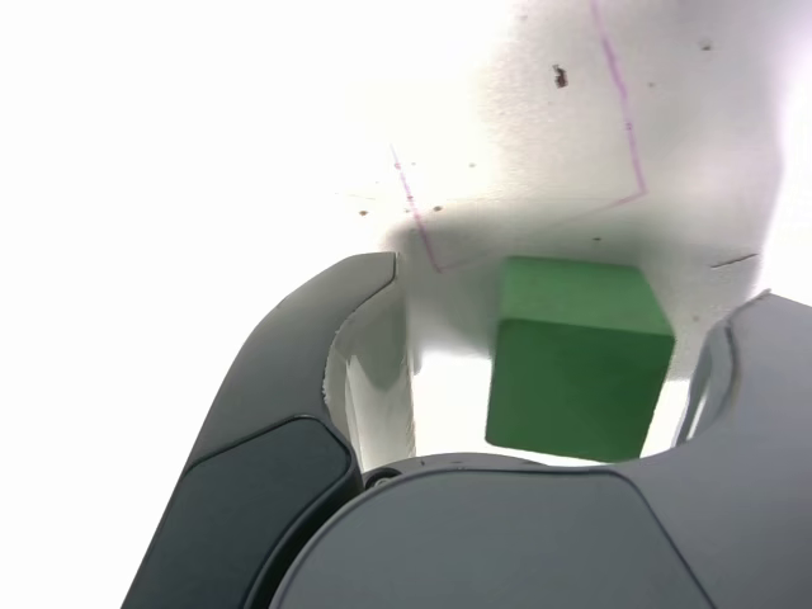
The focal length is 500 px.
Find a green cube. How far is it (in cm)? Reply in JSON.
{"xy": [577, 357], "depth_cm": 11.7}
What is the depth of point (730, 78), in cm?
11.8
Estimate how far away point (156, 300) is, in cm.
18.6
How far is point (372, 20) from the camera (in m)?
0.13
